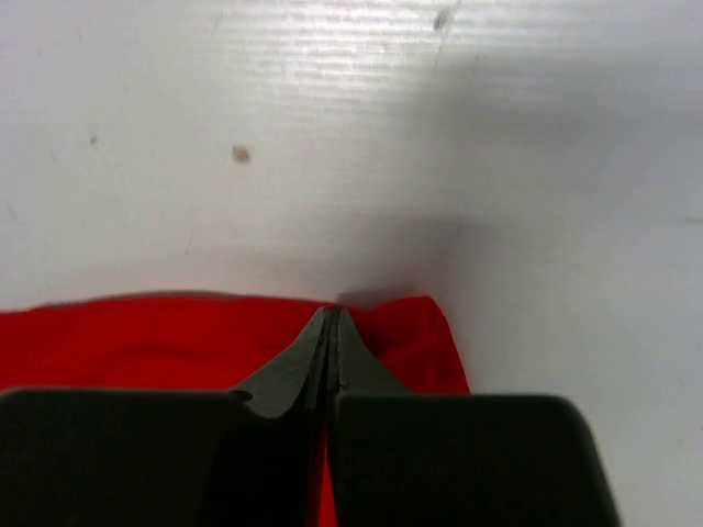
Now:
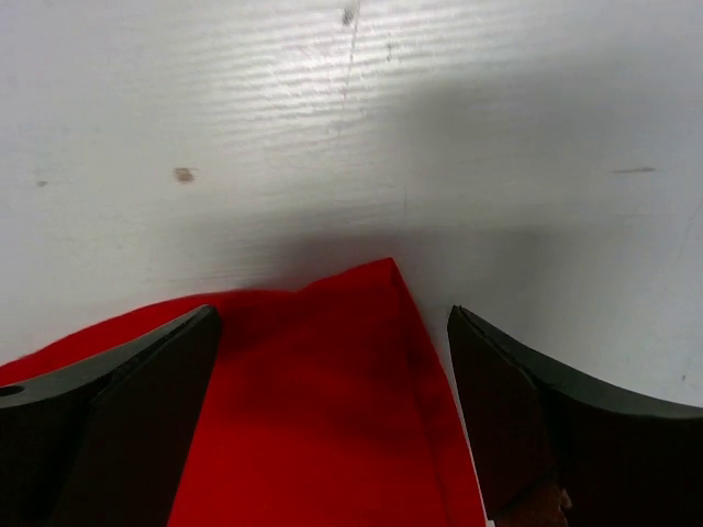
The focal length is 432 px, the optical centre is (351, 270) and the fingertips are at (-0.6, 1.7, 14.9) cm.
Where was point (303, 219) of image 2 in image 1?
[356, 218]
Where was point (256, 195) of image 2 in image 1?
[312, 187]
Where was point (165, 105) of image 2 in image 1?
[234, 81]
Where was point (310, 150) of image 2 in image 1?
[376, 150]
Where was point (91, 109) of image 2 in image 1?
[157, 72]
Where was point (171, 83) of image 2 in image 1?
[244, 59]
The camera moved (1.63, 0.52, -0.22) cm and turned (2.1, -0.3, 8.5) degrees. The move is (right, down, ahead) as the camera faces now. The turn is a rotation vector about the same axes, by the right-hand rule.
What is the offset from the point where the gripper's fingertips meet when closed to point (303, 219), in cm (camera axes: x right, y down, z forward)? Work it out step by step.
Match in image 1: (356, 218)
Lens distortion: small
Without the rotation = (356, 218) rotated by (-2.1, 0.3, -8.5) degrees = (352, 234)
Parallax in x = 352 - 303 = 49 px
Pixels from centre = 352 - 351 = 1 px
Depth = (focal length * move right - pixels from centre * move ahead) / parallax = (432 * 1.63 - 1 * (-0.22)) / 49 = (704.16 - (-0.22)) / 49 = 704.38 / 49 = 14.4 cm
Right of the camera = (x - centre x) * depth / focal length = (303 - 351) * 14.4 / 432 = -1.6 cm
Down from the camera = (y - centre y) * depth / focal length = (219 - 270) * 14.4 / 432 = -1.7 cm
From the fingertips = (right, down, depth) - fingertips = (-1.6, -1.7, 14.4) - (-0.6, 1.7, 14.9) = (-1.0, -3.4, -0.5) cm
Between the fingers? no
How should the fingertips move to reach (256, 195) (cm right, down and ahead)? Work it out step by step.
Match in image 1: (312, 187)
Lens distortion: small
Without the rotation = (312, 187) rotated by (-2.1, 0.3, -8.5) degrees = (304, 210)
Parallax in x = 304 - 256 = 48 px
Pixels from centre = 304 - 351 = -47 px
Depth = (focal length * move right - pixels from centre * move ahead) / parallax = (432 * 1.63 - (-47) * (-0.22)) / 48 = (704.16 - 10.34) / 48 = 693.82 / 48 = 14.5 cm
Right of the camera = (x - centre x) * depth / focal length = (256 - 351) * 14.5 / 432 = -3.2 cm
Down from the camera = (y - centre y) * depth / focal length = (195 - 270) * 14.5 / 432 = -2.5 cm
From the fingertips = (right, down, depth) - fingertips = (-3.2, -2.5, 14.5) - (-0.6, 1.7, 14.9) = (-2.6, -4.2, -0.4) cm
Between the fingers? no
